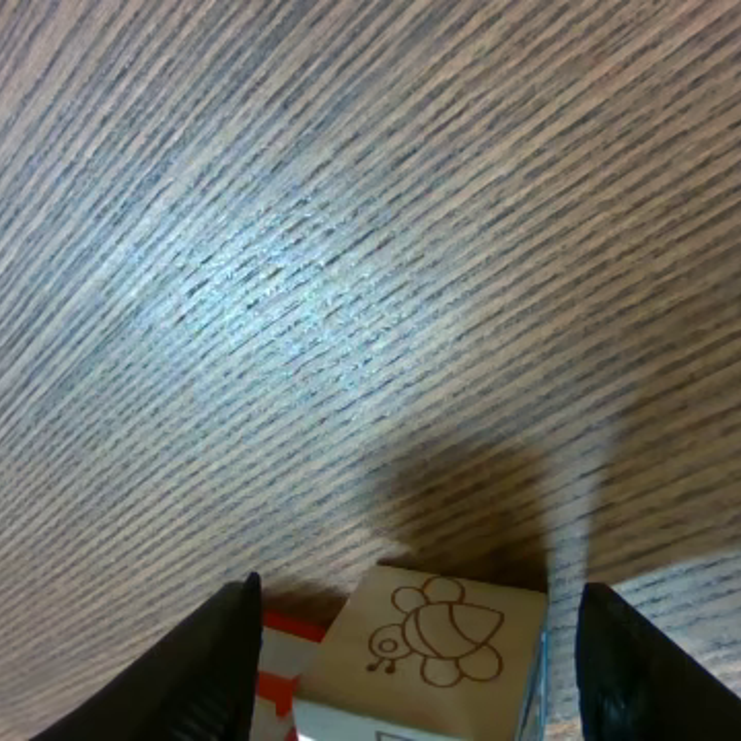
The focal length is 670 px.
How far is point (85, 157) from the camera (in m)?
0.104
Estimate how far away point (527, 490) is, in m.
0.100
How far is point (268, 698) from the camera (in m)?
0.112
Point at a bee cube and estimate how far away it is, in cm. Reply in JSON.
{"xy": [427, 672], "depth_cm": 9.3}
